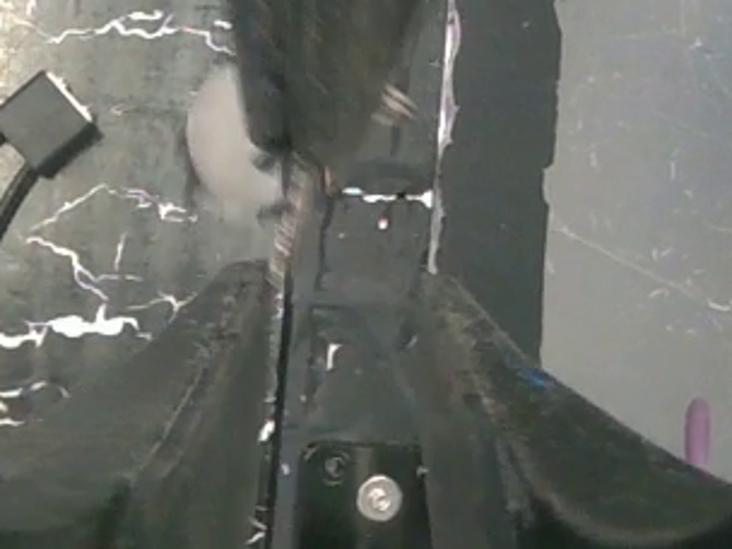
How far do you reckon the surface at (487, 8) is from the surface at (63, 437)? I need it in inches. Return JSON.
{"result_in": 17}
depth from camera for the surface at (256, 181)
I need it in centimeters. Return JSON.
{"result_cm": 46}
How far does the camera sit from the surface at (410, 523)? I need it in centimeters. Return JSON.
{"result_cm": 48}
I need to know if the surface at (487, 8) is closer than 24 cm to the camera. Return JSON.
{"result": false}
